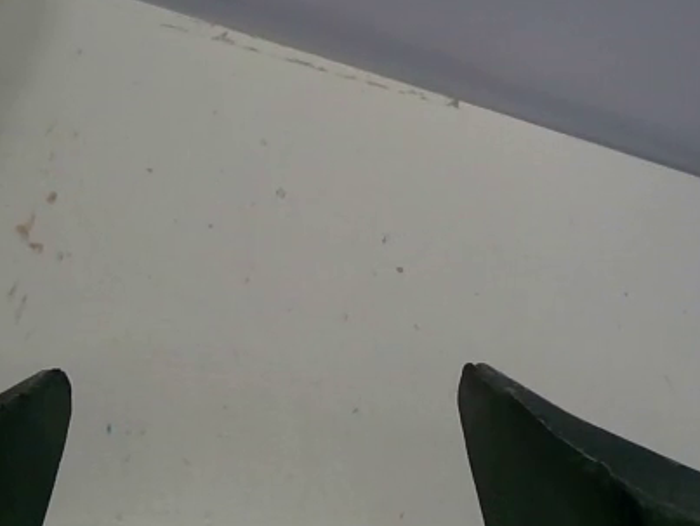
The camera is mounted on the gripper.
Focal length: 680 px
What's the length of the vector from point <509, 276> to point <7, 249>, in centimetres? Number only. 38.5
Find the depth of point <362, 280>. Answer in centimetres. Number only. 49.9
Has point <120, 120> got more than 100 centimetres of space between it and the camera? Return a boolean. False
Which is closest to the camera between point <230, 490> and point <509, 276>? point <230, 490>
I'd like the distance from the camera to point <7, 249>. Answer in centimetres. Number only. 38.3
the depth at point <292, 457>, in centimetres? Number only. 40.6
